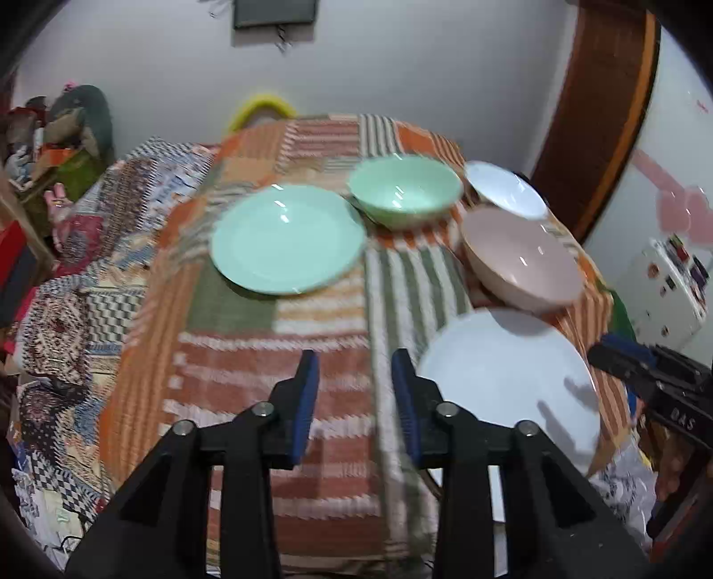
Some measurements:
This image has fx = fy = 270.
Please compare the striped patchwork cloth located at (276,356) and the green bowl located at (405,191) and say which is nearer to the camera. The striped patchwork cloth
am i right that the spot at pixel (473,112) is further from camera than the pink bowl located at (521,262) Yes
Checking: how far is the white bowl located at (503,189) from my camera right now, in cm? Roughly 40.2 cm
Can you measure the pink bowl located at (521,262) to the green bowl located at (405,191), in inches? Roughly 7.5 in
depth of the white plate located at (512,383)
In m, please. Roughly 0.209 m
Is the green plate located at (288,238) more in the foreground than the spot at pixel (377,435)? No
